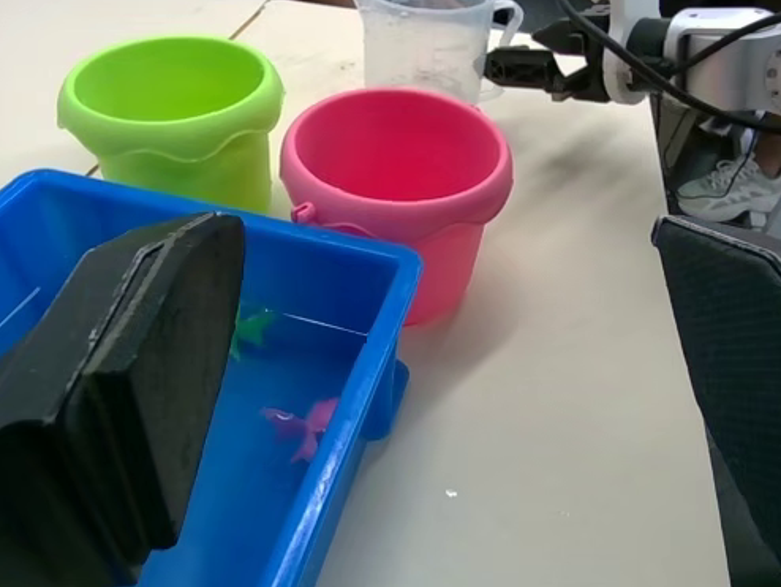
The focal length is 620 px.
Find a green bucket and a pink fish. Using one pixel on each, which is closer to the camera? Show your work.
Green bucket: at (207, 132), depth ≈ 30.6 cm
Pink fish: at (288, 421), depth ≈ 27.7 cm
Comparison: 27.7 < 30.6
Closer: pink fish
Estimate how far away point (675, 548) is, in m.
0.250
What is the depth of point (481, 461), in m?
0.275
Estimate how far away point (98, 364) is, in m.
0.057
